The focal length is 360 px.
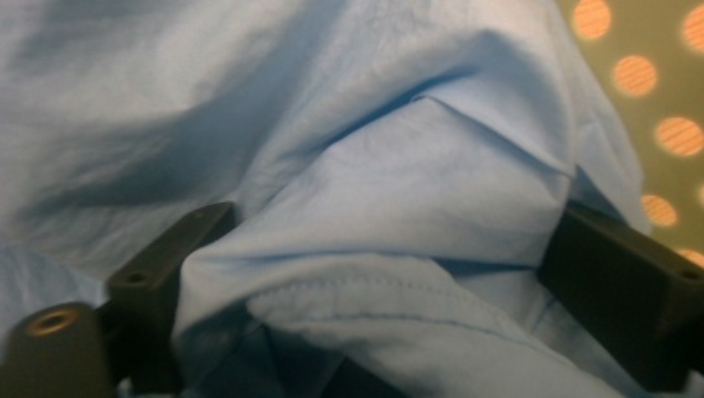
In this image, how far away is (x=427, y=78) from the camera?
0.083 meters

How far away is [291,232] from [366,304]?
20mm

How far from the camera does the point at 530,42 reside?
7.5cm

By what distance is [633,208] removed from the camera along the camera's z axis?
0.086 m

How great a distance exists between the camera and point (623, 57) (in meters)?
0.116

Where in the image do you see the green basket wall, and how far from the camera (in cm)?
[640,125], 11.3 cm

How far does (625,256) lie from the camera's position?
0.070 m

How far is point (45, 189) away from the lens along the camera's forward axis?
0.088 metres

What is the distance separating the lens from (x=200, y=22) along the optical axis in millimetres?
92

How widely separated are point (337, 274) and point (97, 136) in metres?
0.070

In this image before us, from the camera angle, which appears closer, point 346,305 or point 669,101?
point 346,305

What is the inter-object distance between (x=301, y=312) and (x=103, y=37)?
0.283 feet

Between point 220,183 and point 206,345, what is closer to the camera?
point 206,345

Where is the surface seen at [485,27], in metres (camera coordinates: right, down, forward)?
(0.029, -0.037, 0.077)

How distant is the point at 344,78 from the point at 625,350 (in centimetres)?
8.2

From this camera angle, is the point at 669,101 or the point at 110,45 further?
the point at 669,101

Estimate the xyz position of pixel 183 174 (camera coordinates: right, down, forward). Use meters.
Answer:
(-0.045, -0.006, 0.096)

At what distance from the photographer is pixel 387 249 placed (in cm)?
7.0
